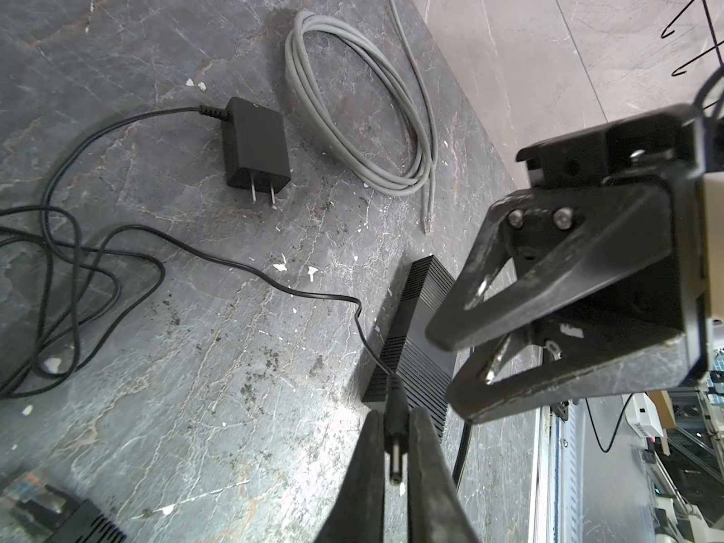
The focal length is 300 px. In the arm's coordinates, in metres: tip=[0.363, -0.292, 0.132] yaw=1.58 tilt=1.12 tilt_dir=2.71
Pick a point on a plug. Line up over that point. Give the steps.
Plug: pixel (395, 423)
Spot straight below the gripper: (253, 433)
Offset right in the picture: about -0.010 m (measured in the arm's xy plane; from this camera angle, the point appears right of the landing spot)
Offset up in the picture: about 0.002 m
Picture right, in the arm's axes = (cos(yaw), sin(yaw)) = (cos(1.58), sin(1.58)) = (-0.009, 1.000)
Picture up, in the arm's axes = (-sin(yaw), cos(yaw)) = (-1.000, -0.009)
Move = offset right * picture right + offset up * picture up = -0.010 * (-0.009, 1.000) + 0.002 * (-1.000, -0.009) = (-0.002, -0.010) m
New position = tip + move = (0.363, -0.292) + (-0.002, -0.010) = (0.361, -0.302) m
Distance to move = sqrt((-0.002)^2 + (-0.010)^2) = 0.010 m
Lined up to begin with (within 0.02 m)? 0.010 < 0.02, so yes
